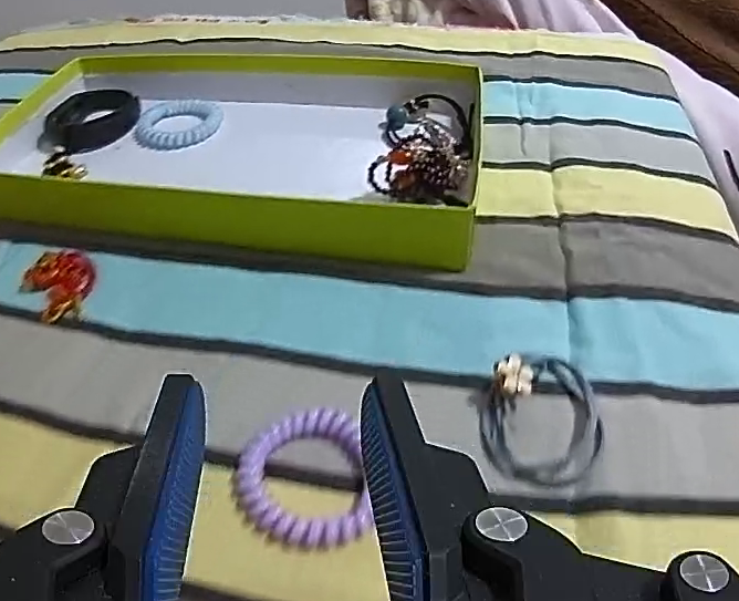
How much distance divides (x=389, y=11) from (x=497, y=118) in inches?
16.61

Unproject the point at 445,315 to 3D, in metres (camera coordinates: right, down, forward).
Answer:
(0.032, 0.007, 0.285)

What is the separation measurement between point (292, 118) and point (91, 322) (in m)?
0.191

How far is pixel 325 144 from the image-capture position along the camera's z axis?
1.257ft

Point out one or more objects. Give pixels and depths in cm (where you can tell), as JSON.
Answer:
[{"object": "purple coil tie", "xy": [302, 476]}, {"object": "lime-green tray", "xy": [216, 213], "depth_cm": 30.2}, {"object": "grey hair tie", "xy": [542, 416]}]

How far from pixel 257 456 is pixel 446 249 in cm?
12.5

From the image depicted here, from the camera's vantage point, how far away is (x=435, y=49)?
1.576 feet

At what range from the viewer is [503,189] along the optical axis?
35.1 centimetres

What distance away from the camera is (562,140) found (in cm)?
37.9

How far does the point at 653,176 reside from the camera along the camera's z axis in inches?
13.83

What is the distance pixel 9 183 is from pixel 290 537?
0.236 m

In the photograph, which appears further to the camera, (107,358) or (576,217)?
(576,217)

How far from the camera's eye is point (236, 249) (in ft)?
1.034

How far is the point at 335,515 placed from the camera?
0.218m

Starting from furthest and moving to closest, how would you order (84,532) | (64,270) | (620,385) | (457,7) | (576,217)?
(457,7)
(576,217)
(64,270)
(620,385)
(84,532)

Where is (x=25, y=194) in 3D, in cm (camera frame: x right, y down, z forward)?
(-17.7, -5.3, 31.7)

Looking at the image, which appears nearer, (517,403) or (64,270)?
(517,403)

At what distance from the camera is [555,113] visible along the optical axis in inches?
15.87
